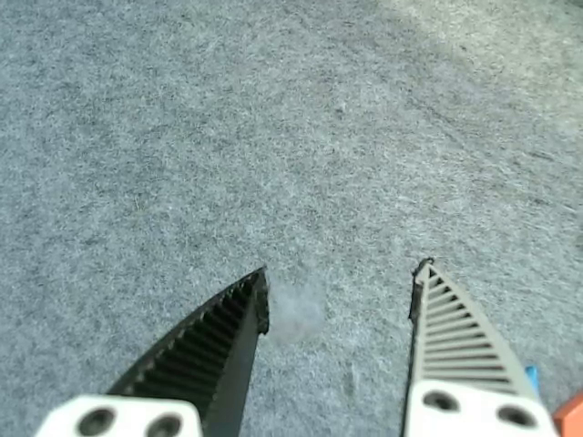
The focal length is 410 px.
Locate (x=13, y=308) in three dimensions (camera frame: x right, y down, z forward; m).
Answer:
(-0.127, 0.041, 0.189)

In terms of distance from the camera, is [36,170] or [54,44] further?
[54,44]

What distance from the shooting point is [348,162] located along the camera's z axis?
8.41 inches

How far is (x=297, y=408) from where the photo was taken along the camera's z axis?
0.563 feet

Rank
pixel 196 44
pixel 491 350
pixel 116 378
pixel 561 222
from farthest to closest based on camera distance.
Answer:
pixel 196 44 → pixel 561 222 → pixel 116 378 → pixel 491 350

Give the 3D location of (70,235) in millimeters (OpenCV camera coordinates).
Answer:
(-108, 8, 202)

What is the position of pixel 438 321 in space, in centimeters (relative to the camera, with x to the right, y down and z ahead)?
(3.3, 2.3, 9.3)

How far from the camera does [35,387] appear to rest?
176mm

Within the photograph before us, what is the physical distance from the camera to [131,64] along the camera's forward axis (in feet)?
0.79

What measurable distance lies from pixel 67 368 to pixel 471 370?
169 millimetres

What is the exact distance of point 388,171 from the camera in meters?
0.21

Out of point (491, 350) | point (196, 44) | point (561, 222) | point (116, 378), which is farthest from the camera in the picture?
point (196, 44)

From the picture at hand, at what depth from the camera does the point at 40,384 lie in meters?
0.18

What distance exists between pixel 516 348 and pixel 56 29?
30.4 cm

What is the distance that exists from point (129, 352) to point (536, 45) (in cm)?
27.2

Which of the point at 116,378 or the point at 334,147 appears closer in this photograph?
the point at 116,378

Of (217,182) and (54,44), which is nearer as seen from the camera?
(217,182)

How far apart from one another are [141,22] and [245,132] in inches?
4.05

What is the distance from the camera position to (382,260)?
0.19 metres

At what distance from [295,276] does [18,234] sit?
137mm

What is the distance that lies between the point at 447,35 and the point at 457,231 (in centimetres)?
12.4

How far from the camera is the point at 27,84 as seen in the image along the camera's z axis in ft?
0.77

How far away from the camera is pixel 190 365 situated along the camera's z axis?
9.2 centimetres
